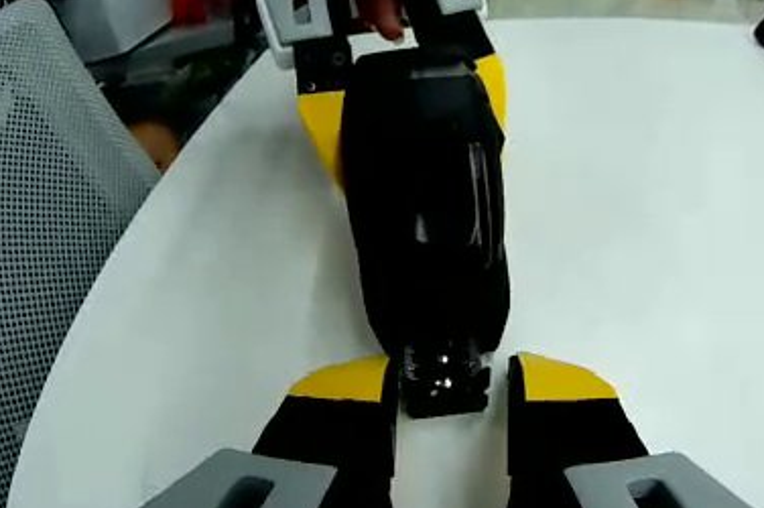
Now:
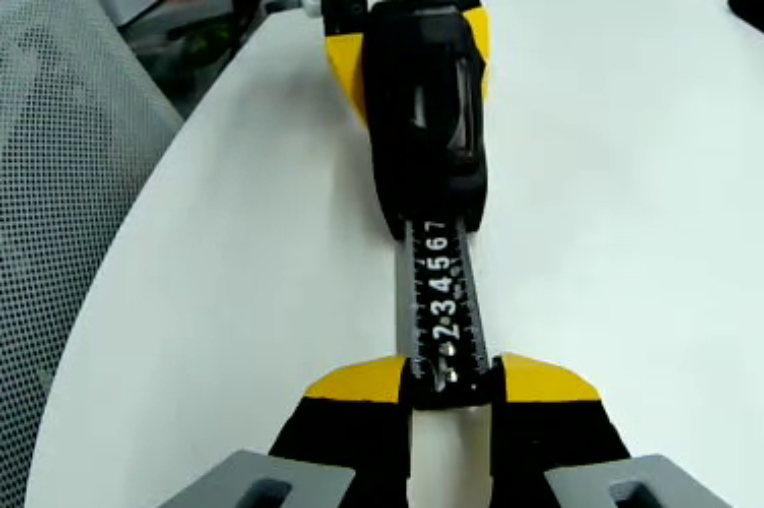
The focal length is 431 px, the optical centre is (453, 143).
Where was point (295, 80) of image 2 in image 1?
[281, 132]
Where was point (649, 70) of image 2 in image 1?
[678, 115]
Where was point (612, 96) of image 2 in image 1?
[641, 149]
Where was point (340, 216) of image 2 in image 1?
[322, 307]
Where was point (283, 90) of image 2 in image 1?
[269, 142]
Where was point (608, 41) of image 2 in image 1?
[631, 82]
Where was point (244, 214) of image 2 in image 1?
[215, 295]
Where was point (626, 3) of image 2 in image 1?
[647, 36]
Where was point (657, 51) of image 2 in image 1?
[685, 92]
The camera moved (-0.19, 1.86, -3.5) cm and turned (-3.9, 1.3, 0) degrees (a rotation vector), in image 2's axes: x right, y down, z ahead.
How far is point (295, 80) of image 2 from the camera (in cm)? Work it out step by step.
Same point in image 1: (281, 132)
Lens distortion: too large to triangulate
Depth by eye ≈ 30.4 cm
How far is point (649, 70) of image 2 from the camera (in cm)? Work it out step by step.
Same point in image 1: (678, 115)
Lens distortion: too large to triangulate
Depth by eye ≈ 29.7 cm
